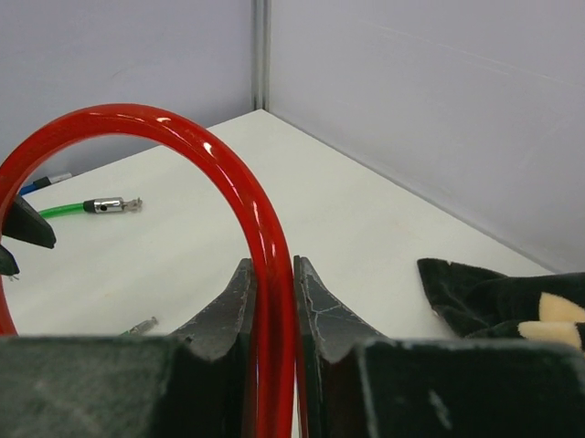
Q: what is distance of the spot at pixel column 428, row 72 to the camera
A: 621 mm.
Q: what is distance of the spot at pixel column 572, row 142 to the camera
A: 522 mm.
Q: Please give distance of the spot at pixel column 542, row 162 from the spot at pixel column 431, row 133.
A: 169 mm.
Q: I want to know how far the spot at pixel column 465, row 327 is from the camera.
A: 440 mm.
Q: Between the spot at pixel column 511, row 259 and the spot at pixel column 428, row 72, what's the distance?
A: 313 mm.
Q: Depth estimate for the spot at pixel column 431, row 133, please.
A: 661 mm.
Q: depth check: the spot at pixel column 542, row 162 vs the spot at pixel column 282, row 21, which is farther
A: The spot at pixel column 282, row 21.
